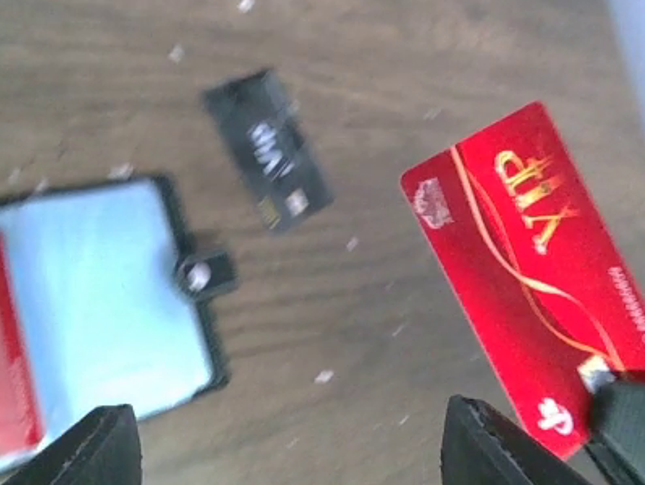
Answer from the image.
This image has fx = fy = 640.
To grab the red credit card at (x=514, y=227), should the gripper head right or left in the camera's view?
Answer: Right
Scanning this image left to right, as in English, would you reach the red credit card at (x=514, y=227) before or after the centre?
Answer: After
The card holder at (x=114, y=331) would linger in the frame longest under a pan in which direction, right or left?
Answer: Left
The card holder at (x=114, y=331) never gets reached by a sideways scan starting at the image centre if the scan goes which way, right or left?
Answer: Right
